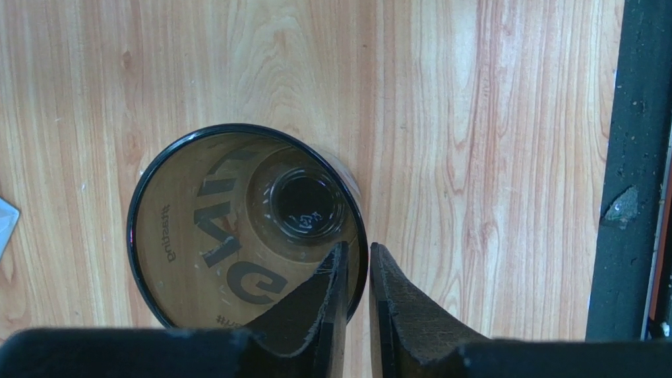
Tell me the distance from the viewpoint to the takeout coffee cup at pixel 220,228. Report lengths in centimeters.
About 19.1 centimeters
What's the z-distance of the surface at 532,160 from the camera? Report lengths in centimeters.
About 21.8 centimeters
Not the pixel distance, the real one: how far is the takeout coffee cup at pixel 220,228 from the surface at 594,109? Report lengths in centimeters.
About 19.1 centimeters
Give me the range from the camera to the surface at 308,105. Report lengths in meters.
About 0.235 meters
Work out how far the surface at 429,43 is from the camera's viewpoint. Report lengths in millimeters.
About 219 millimeters
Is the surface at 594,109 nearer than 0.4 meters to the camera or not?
Yes
